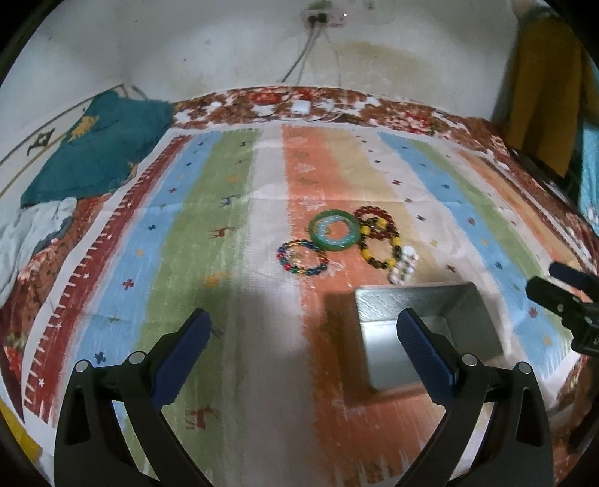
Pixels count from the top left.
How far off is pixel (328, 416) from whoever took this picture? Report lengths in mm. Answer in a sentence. The camera is separated from pixel (328, 416) by 164mm.
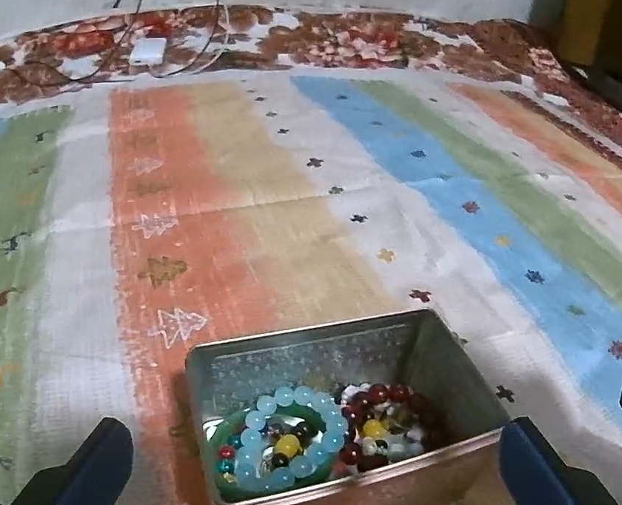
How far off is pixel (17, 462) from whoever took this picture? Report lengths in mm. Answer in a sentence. The camera is separated from pixel (17, 462) by 204mm.
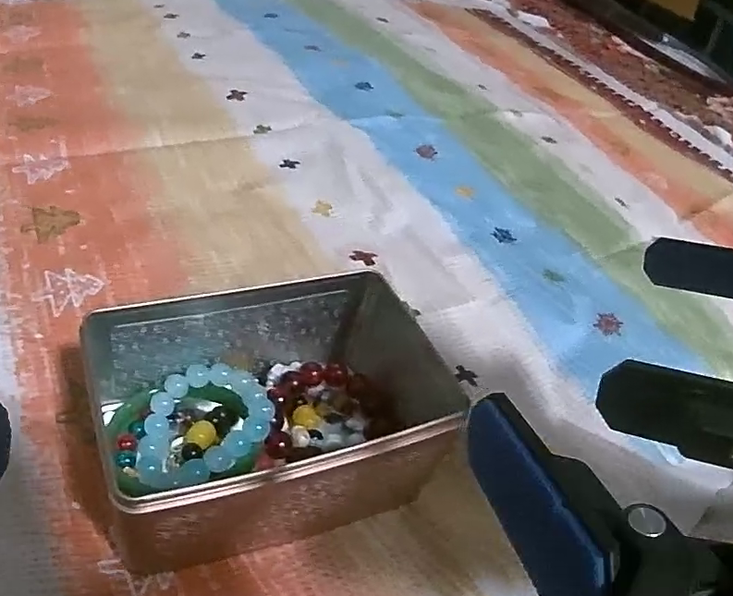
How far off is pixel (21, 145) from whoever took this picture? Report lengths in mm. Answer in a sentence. The camera is separated from pixel (21, 145) by 376mm.
